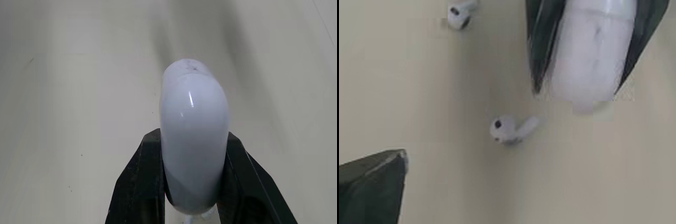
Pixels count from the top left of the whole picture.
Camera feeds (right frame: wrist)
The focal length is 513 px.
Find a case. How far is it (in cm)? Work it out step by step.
Pixel: (593, 38)
Endpoints: (558, 31), (628, 48)
Size in the image = √((628 − 558)² + (48 − 31)²) = 72 px
Real size ≈ 2.1 cm
Depth = focal length × real size ÷ size in the image = 513 × 2.1 ÷ 72 = 15.0 cm
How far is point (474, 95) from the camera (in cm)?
27.3
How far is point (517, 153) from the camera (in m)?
0.258
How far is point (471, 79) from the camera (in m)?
0.279
